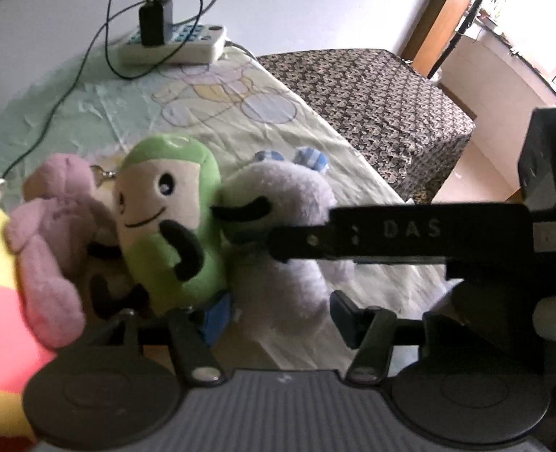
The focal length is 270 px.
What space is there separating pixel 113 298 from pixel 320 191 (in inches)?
5.32

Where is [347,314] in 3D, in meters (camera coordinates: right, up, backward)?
(0.031, -0.039, -0.112)

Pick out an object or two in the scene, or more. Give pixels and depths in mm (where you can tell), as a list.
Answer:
- green toy (170, 214)
- dark patterned cover (380, 98): 591 mm
- pink toy (50, 235)
- rabbit (278, 221): 155 mm
- white power strip (173, 47): 289 mm

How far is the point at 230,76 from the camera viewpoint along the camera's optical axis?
31.4 cm

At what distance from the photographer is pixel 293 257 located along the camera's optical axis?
5.63 inches

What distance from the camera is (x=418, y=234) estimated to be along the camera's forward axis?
0.274 ft

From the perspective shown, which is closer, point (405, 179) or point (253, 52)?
point (405, 179)

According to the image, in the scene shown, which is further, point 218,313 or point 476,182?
point 476,182

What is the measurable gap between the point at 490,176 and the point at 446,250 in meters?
2.260

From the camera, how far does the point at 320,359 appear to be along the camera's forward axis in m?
0.174

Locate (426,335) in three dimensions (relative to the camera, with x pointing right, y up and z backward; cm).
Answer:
(5.1, -3.8, -7.8)

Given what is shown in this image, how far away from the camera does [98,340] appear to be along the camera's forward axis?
0.070 meters

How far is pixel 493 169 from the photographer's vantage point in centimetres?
167.7

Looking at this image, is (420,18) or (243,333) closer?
(243,333)

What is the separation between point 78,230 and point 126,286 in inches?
2.05

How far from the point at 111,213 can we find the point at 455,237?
212mm

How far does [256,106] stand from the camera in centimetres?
29.0

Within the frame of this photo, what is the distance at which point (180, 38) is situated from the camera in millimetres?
295
